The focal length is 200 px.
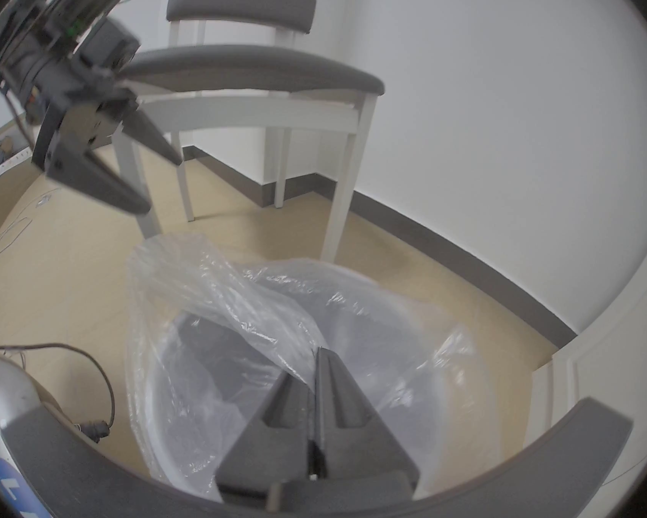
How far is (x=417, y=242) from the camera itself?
0.683m

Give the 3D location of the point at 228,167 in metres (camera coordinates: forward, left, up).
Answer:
(0.761, 0.419, 0.404)

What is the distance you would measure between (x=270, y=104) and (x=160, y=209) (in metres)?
0.688

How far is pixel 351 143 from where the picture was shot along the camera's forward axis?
0.292 metres

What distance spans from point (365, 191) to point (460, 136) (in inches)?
14.92

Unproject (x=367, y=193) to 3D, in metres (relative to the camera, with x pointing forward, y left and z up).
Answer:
(0.726, -0.171, 0.251)

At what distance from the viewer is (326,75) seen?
0.176 meters

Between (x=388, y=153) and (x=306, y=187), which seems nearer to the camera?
(x=388, y=153)

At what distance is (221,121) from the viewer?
0.181 m

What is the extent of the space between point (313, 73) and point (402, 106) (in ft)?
1.624

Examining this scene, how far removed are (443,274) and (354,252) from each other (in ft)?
1.057

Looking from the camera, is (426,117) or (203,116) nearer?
(203,116)

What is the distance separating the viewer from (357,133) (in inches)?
10.88

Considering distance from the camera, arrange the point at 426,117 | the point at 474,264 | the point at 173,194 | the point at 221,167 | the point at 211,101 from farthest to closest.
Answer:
the point at 221,167 > the point at 173,194 > the point at 474,264 > the point at 426,117 > the point at 211,101

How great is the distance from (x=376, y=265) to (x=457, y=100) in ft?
1.793

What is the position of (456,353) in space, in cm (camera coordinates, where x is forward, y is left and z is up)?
(40.4, -32.4, -23.0)

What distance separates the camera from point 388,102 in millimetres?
514

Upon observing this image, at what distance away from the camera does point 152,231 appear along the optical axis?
0.697ft

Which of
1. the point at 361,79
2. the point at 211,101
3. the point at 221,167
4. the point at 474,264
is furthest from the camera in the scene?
the point at 221,167

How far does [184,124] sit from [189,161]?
1128 millimetres

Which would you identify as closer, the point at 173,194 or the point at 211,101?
the point at 211,101

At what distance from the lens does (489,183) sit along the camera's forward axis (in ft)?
1.472

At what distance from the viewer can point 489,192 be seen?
458 mm
